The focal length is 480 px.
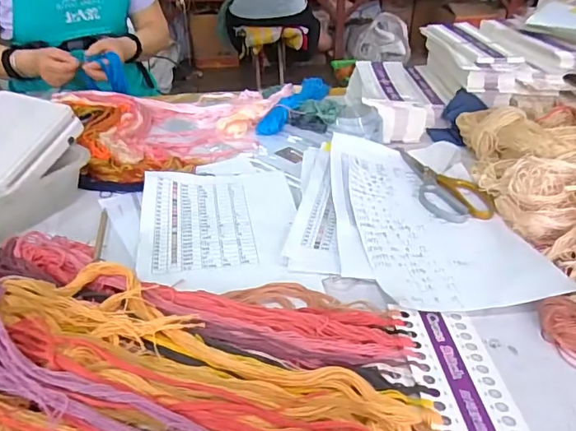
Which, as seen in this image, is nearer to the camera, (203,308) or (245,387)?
(245,387)

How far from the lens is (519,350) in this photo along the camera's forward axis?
1.535ft

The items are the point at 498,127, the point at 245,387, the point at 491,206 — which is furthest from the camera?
the point at 498,127

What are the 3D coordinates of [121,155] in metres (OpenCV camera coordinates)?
(-0.257, -0.092, 0.747)

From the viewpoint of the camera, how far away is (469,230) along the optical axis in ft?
2.081

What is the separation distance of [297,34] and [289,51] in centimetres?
21.5

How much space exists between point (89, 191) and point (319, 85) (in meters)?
0.546

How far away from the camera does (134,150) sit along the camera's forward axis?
0.767 meters

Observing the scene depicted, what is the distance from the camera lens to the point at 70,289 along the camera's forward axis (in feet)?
1.606

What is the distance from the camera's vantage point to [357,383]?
40.6 centimetres

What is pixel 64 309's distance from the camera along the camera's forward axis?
45.9 centimetres

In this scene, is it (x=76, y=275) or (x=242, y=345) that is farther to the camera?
(x=76, y=275)

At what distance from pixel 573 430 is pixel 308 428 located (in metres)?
0.220

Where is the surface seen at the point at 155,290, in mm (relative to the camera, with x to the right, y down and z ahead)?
(-137, 78, 499)

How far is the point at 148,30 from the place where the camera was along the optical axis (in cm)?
128.1

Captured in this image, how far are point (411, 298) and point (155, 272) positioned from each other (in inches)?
11.29

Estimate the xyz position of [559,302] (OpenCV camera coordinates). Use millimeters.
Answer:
(278, 89, 498)

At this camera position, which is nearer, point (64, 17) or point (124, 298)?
point (124, 298)

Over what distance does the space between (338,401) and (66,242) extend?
14.56 inches

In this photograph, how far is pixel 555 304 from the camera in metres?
0.493

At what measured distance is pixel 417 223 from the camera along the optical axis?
25.37 inches

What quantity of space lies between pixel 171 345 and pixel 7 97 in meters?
0.488

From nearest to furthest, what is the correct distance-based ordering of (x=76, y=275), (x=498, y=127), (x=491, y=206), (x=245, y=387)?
(x=245, y=387) < (x=76, y=275) < (x=491, y=206) < (x=498, y=127)
